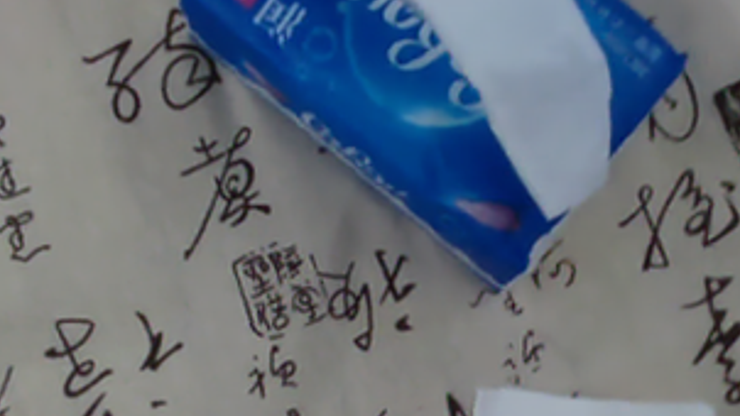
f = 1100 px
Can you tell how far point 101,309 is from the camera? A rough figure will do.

0.38 metres

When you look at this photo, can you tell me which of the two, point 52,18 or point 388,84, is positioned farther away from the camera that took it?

point 52,18

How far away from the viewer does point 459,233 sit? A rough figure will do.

0.35 metres

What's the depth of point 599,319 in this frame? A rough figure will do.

0.38 metres

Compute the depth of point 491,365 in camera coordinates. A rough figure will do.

0.37 metres

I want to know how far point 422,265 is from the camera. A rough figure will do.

0.38 metres

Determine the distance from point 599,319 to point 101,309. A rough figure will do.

0.17 metres

